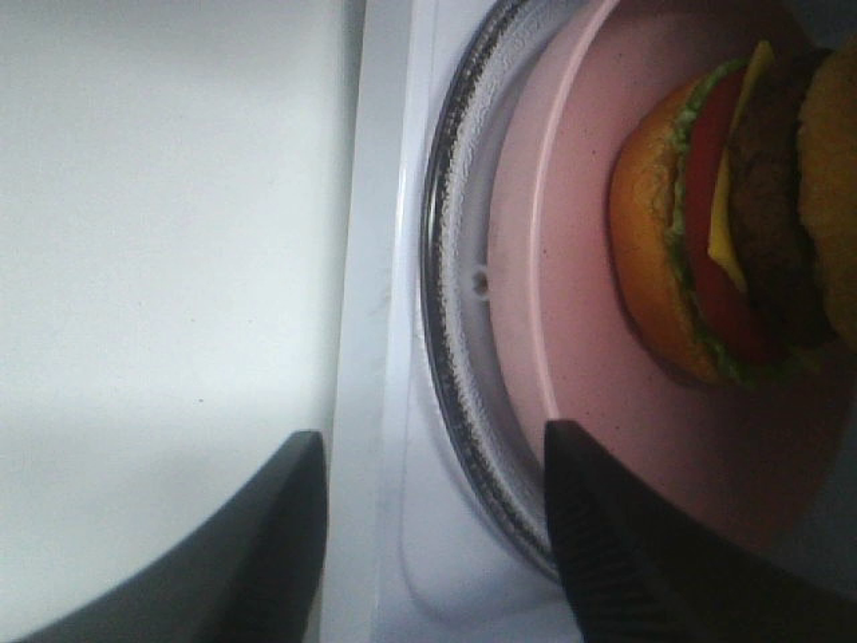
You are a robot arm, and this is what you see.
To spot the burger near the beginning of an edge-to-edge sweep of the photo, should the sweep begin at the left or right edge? Right
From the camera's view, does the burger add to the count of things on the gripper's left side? No
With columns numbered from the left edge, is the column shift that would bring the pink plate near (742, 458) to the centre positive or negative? Negative
